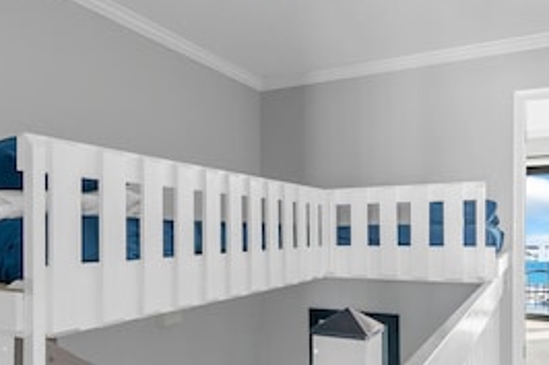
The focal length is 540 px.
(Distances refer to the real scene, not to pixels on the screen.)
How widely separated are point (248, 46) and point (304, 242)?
4.77 ft

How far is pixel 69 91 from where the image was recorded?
2.47 metres

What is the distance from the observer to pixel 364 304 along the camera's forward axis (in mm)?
3646

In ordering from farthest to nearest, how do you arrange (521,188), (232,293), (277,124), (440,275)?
(277,124) > (521,188) > (440,275) > (232,293)

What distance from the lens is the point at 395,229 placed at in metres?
2.71

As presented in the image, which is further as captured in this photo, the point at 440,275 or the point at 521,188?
the point at 521,188

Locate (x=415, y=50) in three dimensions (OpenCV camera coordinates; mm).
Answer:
(879, -802, 3563)

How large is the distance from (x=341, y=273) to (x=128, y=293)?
1.62 meters

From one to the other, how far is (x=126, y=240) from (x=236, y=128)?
2.52 m

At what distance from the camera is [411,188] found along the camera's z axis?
269 centimetres

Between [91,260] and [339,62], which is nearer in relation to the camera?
[91,260]

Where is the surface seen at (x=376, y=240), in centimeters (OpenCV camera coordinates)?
(52, 31, 278)

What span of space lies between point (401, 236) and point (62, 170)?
77.5 inches

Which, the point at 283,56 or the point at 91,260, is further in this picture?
the point at 283,56

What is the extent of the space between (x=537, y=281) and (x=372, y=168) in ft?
15.4

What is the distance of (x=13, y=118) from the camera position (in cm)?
217

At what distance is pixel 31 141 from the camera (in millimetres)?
1095

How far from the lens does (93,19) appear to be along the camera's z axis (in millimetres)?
2679

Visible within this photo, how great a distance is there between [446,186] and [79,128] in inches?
69.2

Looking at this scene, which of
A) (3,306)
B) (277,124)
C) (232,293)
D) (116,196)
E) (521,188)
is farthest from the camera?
(277,124)

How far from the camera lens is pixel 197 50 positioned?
11.1 feet

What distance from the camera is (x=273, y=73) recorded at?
397 centimetres

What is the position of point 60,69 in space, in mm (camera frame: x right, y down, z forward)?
(-957, -489, 2440)
